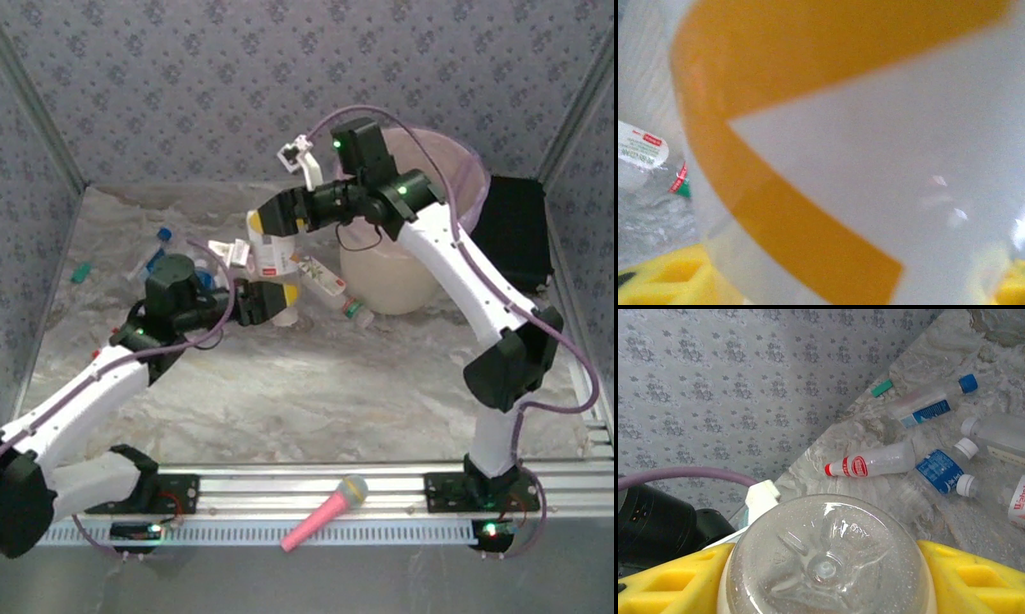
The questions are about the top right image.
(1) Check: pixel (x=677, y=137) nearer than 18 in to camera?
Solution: yes
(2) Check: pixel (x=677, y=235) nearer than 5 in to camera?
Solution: no
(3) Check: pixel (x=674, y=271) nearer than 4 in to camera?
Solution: yes
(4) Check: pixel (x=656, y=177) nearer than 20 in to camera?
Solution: yes
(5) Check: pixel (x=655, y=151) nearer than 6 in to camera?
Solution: no
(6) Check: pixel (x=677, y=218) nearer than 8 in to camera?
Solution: no
